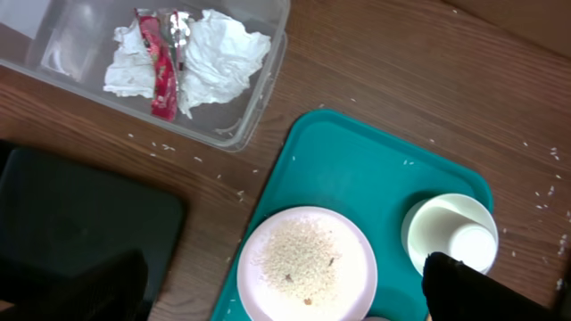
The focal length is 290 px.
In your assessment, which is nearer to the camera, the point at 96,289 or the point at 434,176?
the point at 96,289

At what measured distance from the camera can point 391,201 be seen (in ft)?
1.357

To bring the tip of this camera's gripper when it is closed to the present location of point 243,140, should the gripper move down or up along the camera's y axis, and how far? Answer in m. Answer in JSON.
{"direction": "up", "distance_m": 0.063}

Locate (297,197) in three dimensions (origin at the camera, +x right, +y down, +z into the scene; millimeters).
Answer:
(15, 51, 409)

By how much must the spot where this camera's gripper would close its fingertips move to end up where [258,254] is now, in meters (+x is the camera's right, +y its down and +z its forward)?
(-0.038, 0.094, 0.300)

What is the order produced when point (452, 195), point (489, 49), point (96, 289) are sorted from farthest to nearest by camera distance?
point (489, 49) > point (452, 195) > point (96, 289)

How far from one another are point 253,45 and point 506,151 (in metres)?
0.398

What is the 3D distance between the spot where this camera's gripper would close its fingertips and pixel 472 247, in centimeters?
32.1

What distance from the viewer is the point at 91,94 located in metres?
0.388

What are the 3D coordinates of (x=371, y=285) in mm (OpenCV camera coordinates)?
(114, 168, 389)

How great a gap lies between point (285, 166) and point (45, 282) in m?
0.362

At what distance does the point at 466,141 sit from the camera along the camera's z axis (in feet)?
1.390

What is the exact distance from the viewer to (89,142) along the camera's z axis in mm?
401

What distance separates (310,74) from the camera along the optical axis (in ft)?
1.372

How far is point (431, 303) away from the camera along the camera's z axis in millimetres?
91

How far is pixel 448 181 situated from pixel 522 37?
0.807ft

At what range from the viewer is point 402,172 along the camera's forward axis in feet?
1.361

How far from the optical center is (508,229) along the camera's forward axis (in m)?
0.421

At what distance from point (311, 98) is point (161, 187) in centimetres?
24.6

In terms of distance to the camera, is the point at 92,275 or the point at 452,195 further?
the point at 452,195

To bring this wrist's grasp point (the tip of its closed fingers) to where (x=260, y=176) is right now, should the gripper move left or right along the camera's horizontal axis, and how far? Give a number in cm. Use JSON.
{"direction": "left", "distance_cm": 3.7}

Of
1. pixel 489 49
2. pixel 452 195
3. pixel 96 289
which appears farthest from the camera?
pixel 489 49

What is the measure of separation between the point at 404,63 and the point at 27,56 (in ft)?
1.687

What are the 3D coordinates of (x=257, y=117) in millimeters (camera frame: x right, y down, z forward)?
(-41, -62, 412)

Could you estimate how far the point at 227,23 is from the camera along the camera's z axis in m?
0.392

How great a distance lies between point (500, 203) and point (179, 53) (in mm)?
489
